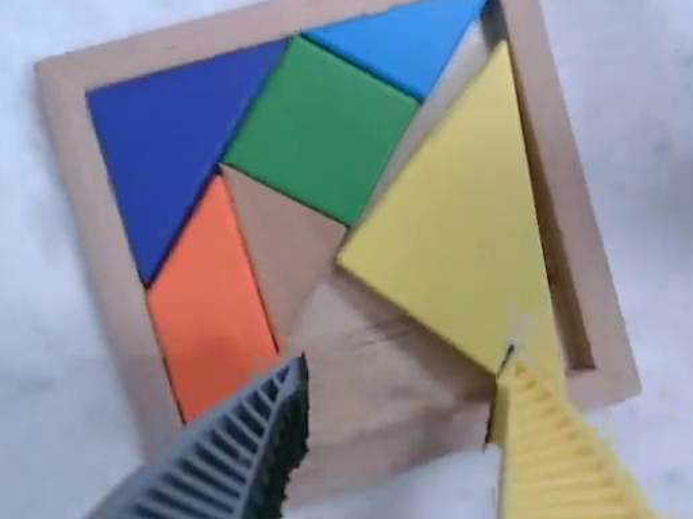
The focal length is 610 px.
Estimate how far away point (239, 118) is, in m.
0.150
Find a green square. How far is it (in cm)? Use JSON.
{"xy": [319, 135], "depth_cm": 15.2}
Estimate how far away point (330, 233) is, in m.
0.156
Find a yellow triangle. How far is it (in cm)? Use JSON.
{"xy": [447, 246], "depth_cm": 15.6}
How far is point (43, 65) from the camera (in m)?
0.148
